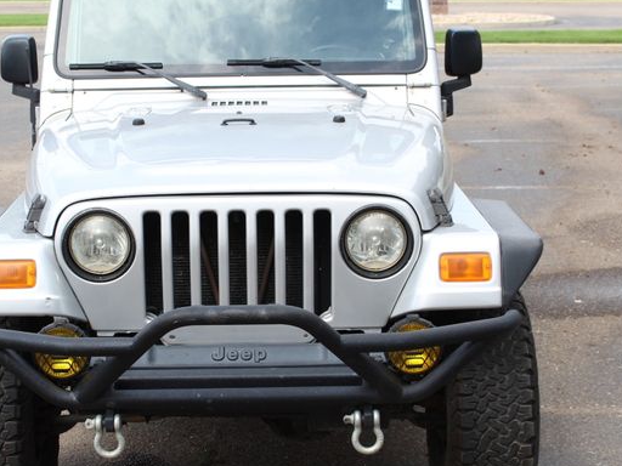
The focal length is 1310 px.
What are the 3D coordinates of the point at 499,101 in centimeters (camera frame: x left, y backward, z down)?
(-232, -1626, -162)

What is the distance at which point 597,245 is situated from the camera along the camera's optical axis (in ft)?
27.9

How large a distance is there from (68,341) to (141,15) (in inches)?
79.1

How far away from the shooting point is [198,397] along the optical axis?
3684mm

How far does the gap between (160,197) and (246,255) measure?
31cm

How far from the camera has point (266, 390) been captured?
12.1 feet

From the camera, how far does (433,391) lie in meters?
3.74

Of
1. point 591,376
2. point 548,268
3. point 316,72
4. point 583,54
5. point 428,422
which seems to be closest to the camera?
point 428,422

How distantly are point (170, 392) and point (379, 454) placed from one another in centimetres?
151

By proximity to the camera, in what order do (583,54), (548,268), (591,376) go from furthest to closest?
(583,54)
(548,268)
(591,376)

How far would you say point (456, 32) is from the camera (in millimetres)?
5426

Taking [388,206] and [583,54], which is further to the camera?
[583,54]

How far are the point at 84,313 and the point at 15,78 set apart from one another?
176 cm

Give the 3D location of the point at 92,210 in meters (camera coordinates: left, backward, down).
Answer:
(0.64, -3.80, -0.07)

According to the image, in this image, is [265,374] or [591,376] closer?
[265,374]

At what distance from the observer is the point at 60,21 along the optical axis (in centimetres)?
522

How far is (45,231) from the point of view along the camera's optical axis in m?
3.86

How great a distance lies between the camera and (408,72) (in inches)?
204

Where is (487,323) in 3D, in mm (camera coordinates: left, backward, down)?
(-495, -3698, 254)

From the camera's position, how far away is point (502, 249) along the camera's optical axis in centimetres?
396

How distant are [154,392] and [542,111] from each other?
1216 cm

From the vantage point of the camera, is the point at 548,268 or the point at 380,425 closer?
the point at 380,425

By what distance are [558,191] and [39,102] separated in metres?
5.88
